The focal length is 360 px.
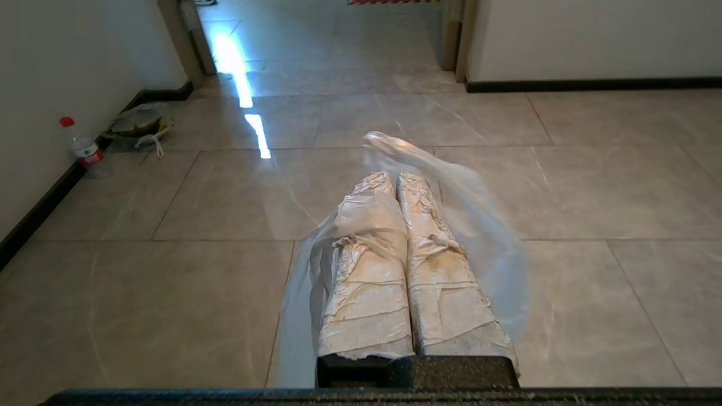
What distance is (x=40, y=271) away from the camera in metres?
0.950

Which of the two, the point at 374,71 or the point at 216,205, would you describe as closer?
the point at 216,205

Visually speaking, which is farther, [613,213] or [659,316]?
[613,213]

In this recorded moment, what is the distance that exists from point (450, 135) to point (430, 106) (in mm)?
206

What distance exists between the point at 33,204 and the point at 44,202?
3.0 centimetres

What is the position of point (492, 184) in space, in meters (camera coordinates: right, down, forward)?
(0.397, -0.061, 1.117)

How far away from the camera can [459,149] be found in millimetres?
1240

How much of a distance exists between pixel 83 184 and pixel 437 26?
1.868 meters

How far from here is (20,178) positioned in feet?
3.362

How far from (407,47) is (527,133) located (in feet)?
2.895

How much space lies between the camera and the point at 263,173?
1191mm

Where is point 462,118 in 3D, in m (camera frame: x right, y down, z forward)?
(0.377, -0.320, 1.369)

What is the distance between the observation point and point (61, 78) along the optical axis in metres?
1.155

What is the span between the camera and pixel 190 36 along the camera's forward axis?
5.102ft

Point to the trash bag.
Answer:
(451, 191)

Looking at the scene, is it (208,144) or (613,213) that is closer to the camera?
(613,213)

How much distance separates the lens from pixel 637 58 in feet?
4.600

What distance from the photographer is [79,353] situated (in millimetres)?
788
